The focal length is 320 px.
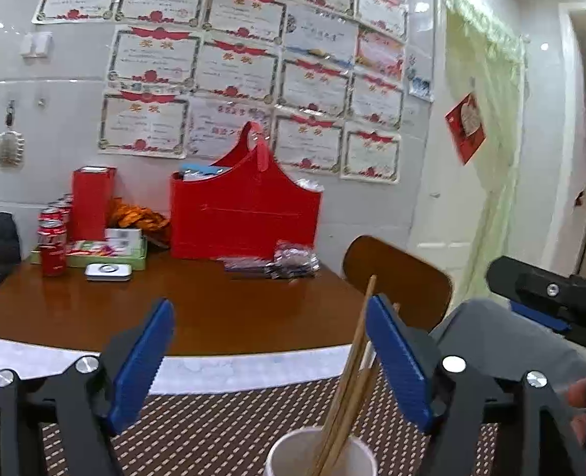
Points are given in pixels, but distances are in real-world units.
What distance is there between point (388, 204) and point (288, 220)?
1.888 ft

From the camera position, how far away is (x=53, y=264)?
1.713ft

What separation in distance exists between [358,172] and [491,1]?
1.540m

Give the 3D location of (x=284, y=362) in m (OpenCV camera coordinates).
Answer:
(-0.011, 0.189, 0.454)

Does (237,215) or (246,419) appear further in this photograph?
(237,215)

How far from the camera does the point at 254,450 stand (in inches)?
11.38

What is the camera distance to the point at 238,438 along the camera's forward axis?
0.992 ft

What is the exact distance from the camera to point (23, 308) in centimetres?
39.3

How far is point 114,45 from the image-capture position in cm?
69.4

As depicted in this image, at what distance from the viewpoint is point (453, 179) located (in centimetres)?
154.9

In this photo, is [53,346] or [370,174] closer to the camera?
[53,346]

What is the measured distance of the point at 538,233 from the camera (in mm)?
1579

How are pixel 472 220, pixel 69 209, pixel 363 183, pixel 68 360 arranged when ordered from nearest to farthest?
1. pixel 68 360
2. pixel 69 209
3. pixel 363 183
4. pixel 472 220

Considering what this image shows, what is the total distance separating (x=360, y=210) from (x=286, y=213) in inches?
17.85

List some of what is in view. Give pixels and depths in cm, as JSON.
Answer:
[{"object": "green box", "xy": [140, 263], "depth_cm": 67.5}, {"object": "wooden table", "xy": [184, 307], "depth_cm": 56.3}, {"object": "red box", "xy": [92, 199], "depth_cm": 69.5}, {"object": "wooden chair", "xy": [399, 281], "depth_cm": 87.7}, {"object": "red basket", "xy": [245, 210], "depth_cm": 81.1}, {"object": "brown dotted placemat", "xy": [189, 450], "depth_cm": 26.9}]

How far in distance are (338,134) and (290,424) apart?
0.962 m

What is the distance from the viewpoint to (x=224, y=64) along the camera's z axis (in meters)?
0.852

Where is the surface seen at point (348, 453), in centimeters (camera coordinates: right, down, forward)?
(4.7, 17.1, 20.5)
